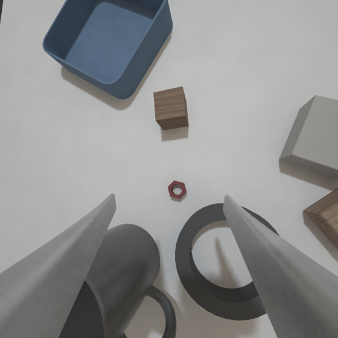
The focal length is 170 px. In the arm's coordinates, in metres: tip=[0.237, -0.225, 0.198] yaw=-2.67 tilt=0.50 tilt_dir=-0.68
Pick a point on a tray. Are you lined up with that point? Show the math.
Tray: at (109, 40)
Going straight down, the gripper lands at: (189, 194)
Error right in the picture ≈ -0.114 m
Error up in the picture ≈ 0.223 m
Picture right, in the arm's axes = (cos(yaw), sin(yaw)) = (cos(-2.67), sin(-2.67)) = (-0.891, -0.454)
Picture up, in the arm's axes = (-sin(yaw), cos(yaw)) = (0.454, -0.891)
Move = error right · picture right + error up · picture up = -0.114 · (-0.891, -0.454) + 0.223 · (0.454, -0.891) = (0.203, -0.147) m
New position = tip + move = (0.237, -0.225) + (0.203, -0.147) = (0.440, -0.372) m
Distance to move = √(0.203² + (-0.147)²) = 0.251 m
Lined up (within 0.02 m)? 0.251 ≥ 0.02, so no
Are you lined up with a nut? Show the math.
Nut: at (173, 193)
Going straight down, the gripper lands at: (189, 194)
Error right in the picture ≈ -0.017 m
Error up in the picture ≈ 0.002 m
Picture right, in the arm's axes = (cos(yaw), sin(yaw)) = (cos(-2.67), sin(-2.67)) = (-0.891, -0.454)
Picture up, in the arm's axes = (-sin(yaw), cos(yaw)) = (0.454, -0.891)
Move = error right · picture right + error up · picture up = -0.017 · (-0.891, -0.454) + 0.002 · (0.454, -0.891) = (0.016, 0.006) m
New position = tip + move = (0.237, -0.225) + (0.016, 0.006) = (0.253, -0.219) m
Distance to move = √(0.016² + 0.006²) = 0.017 m
Lined up (within 0.02 m)? 0.017 < 0.02, so yes
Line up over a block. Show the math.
Block: at (170, 108)
Going straight down, the gripper lands at: (189, 194)
Error right in the picture ≈ -0.015 m
Error up in the picture ≈ 0.094 m
Picture right, in the arm's axes = (cos(yaw), sin(yaw)) = (cos(-2.67), sin(-2.67)) = (-0.891, -0.454)
Picture up, in the arm's axes = (-sin(yaw), cos(yaw)) = (0.454, -0.891)
Move = error right · picture right + error up · picture up = -0.015 · (-0.891, -0.454) + 0.094 · (0.454, -0.891) = (0.056, -0.077) m
New position = tip + move = (0.237, -0.225) + (0.056, -0.077) = (0.293, -0.302) m
Distance to move = √(0.056² + (-0.077)²) = 0.095 m
Lined up before moving (within 0.02 m)? 0.095 ≥ 0.02, so no
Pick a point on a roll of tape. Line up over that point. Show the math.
Roll of tape: at (202, 288)
Going straight down, the gripper lands at: (189, 194)
Error right in the picture ≈ 0.016 m
Error up in the picture ≈ -0.090 m
Picture right, in the arm's axes = (cos(yaw), sin(yaw)) = (cos(-2.67), sin(-2.67)) = (-0.891, -0.454)
Picture up, in the arm's axes = (-sin(yaw), cos(yaw)) = (0.454, -0.891)
Move = error right · picture right + error up · picture up = 0.016 · (-0.891, -0.454) + (-0.090) · (0.454, -0.891) = (-0.055, 0.073) m
New position = tip + move = (0.237, -0.225) + (-0.055, 0.073) = (0.182, -0.152) m
Distance to move = √((-0.055)² + 0.073²) = 0.091 m
Lined up before moving (within 0.02 m)? 0.091 ≥ 0.02, so no
